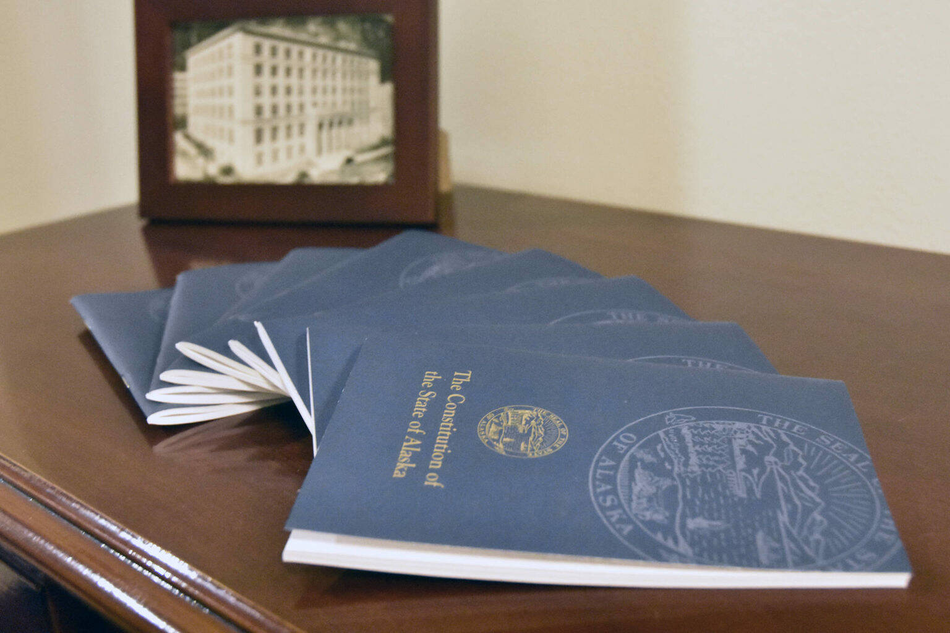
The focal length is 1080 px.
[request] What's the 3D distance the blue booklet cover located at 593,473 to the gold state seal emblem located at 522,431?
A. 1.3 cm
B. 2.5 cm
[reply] B
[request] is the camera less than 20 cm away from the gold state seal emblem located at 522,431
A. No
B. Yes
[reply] A
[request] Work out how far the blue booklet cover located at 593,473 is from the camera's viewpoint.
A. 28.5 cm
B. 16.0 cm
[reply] A
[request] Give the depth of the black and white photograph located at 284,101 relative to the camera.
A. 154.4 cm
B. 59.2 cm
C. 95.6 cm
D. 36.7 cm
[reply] B
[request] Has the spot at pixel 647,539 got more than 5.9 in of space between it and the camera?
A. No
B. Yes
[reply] B
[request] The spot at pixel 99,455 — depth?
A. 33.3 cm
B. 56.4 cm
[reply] A
